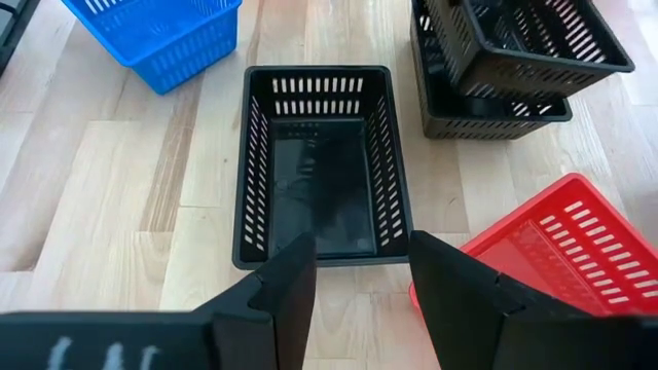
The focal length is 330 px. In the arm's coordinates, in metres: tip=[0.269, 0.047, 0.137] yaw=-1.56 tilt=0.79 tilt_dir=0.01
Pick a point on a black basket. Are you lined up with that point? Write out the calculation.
Black basket: pixel (323, 181)
Spot straight below the gripper: (346, 297)
Error right in the image ≈ -0.018 m
Error up in the image ≈ 0.091 m
Image right, in the arm's axes = (cos(yaw), sin(yaw)) = (cos(-1.56), sin(-1.56)) = (0.011, -1.000)
Image up, in the arm's axes = (-sin(yaw), cos(yaw)) = (1.000, 0.011)
Move = error right × image right + error up × image up = -0.018 × (0.011, -1.000) + 0.091 × (1.000, 0.011) = (0.091, 0.019) m
Target = tip + move = (0.269, 0.047) + (0.091, 0.019) = (0.360, 0.066) m
Length of the move = √(0.091² + 0.019²) = 0.093 m
Lined up (within 0.02 m)? 0.093 ≥ 0.02, so no
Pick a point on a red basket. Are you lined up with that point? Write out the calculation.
Red basket: pixel (562, 245)
Spot straight below the gripper: (346, 297)
Error right in the image ≈ 0.165 m
Error up in the image ≈ 0.037 m
Image right, in the arm's axes = (cos(yaw), sin(yaw)) = (cos(-1.56), sin(-1.56)) = (0.011, -1.000)
Image up, in the arm's axes = (-sin(yaw), cos(yaw)) = (1.000, 0.011)
Move = error right × image right + error up × image up = 0.165 × (0.011, -1.000) + 0.037 × (1.000, 0.011) = (0.039, -0.165) m
Target = tip + move = (0.269, 0.047) + (0.039, -0.165) = (0.308, -0.118) m
Length of the move = √(0.039² + (-0.165)²) = 0.170 m
Lined up (within 0.02 m)? 0.170 ≥ 0.02, so no
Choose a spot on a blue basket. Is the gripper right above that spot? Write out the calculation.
Blue basket: pixel (134, 24)
Spot straight below the gripper: (346, 297)
Error right in the image ≈ -0.210 m
Error up in the image ≈ 0.259 m
Image right, in the arm's axes = (cos(yaw), sin(yaw)) = (cos(-1.56), sin(-1.56)) = (0.011, -1.000)
Image up, in the arm's axes = (-sin(yaw), cos(yaw)) = (1.000, 0.011)
Move = error right × image right + error up × image up = -0.210 × (0.011, -1.000) + 0.259 × (1.000, 0.011) = (0.257, 0.213) m
Target = tip + move = (0.269, 0.047) + (0.257, 0.213) = (0.526, 0.260) m
Length of the move = √(0.257² + 0.213²) = 0.334 m
Lined up (within 0.02 m)? 0.334 ≥ 0.02, so no
